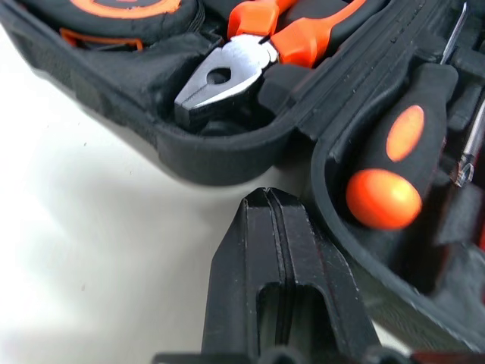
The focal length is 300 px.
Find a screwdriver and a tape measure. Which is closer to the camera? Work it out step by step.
Screwdriver: pixel (388, 187), depth ~ 8.3 cm
Tape measure: pixel (137, 23), depth ~ 10.5 cm
Comparison: 8.3 < 10.5
Closer to the camera: screwdriver
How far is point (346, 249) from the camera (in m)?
0.069
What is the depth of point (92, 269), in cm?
8.7
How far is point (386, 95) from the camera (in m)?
0.101
